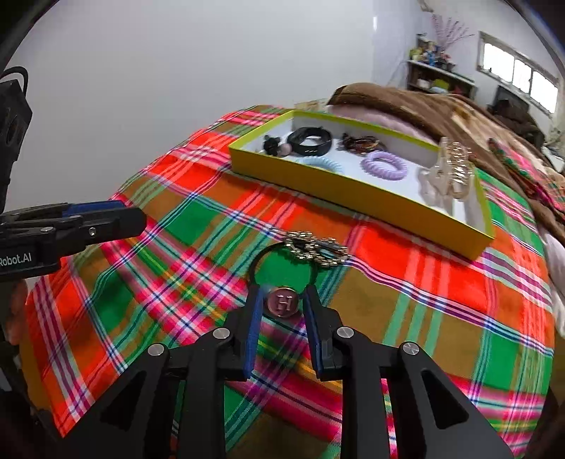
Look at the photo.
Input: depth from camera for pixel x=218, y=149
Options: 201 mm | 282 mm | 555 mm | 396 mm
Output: 282 mm
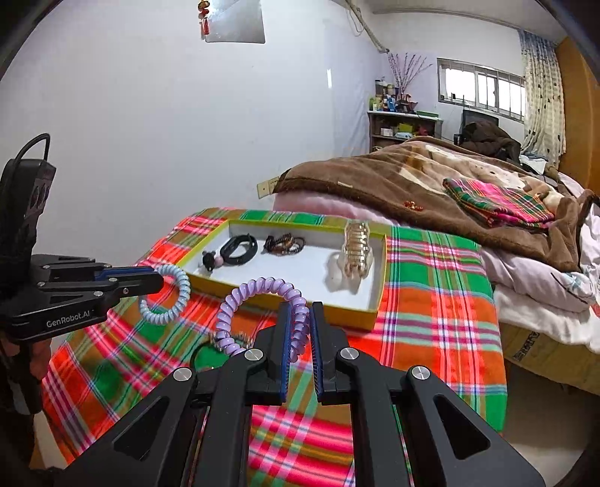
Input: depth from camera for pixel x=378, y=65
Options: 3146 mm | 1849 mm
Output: 1849 mm
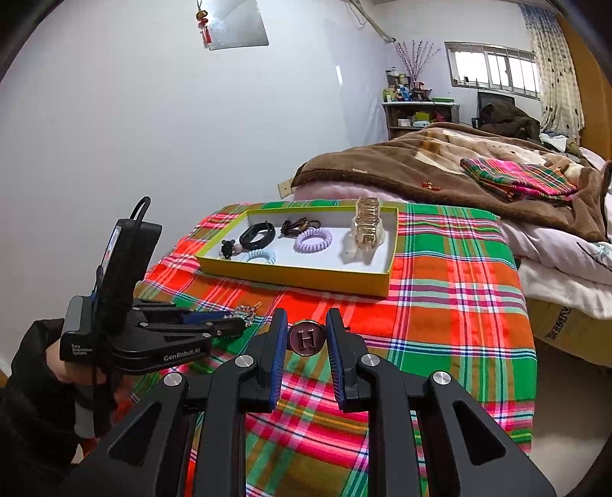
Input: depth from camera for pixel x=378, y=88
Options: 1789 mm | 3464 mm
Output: 1789 mm
